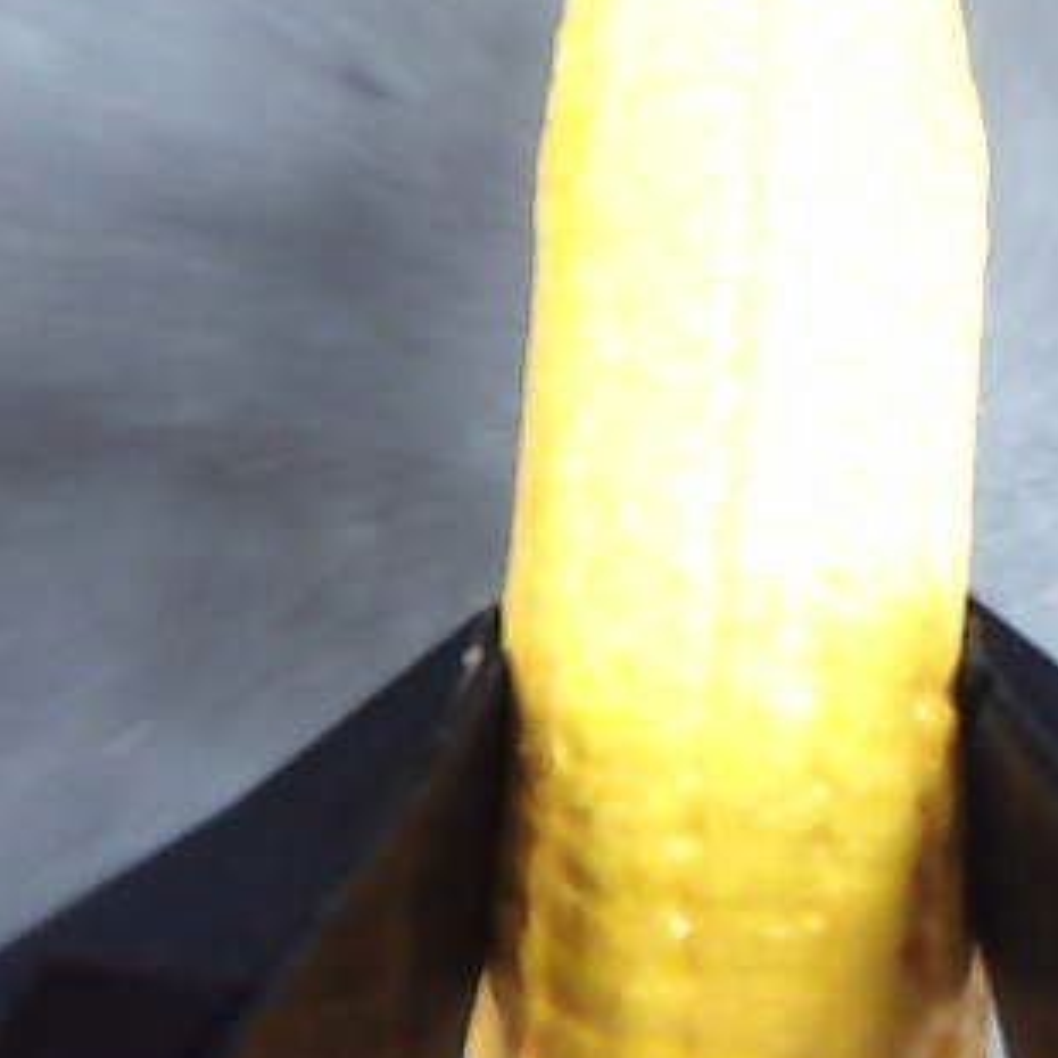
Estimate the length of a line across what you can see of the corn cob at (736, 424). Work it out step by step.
Actual span ≈ 3.4 cm
Endpoints: (523, 424), (973, 426)
Apparent span = √((973 − 523)² + (426 − 424)²) = 450 px
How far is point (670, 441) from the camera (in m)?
0.107
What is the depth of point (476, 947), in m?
0.106
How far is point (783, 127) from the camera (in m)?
0.112
